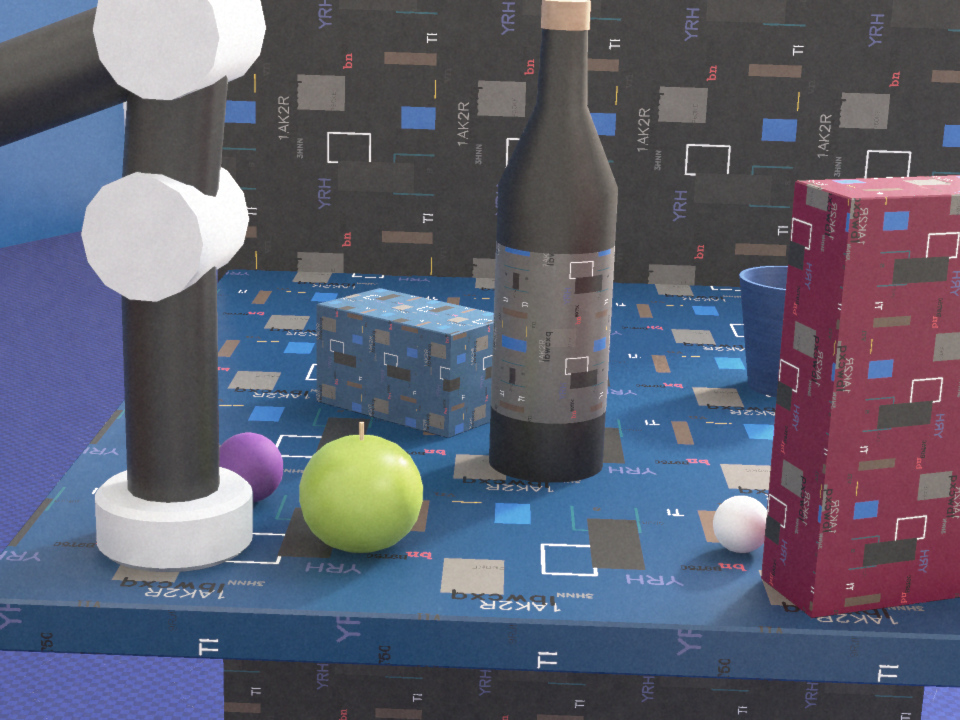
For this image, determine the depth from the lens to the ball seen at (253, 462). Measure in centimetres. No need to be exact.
95 cm.
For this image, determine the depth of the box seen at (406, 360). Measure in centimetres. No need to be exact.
111 cm.
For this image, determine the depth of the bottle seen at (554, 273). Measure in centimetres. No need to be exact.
98 cm.
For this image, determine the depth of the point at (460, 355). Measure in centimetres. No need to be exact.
109 cm.
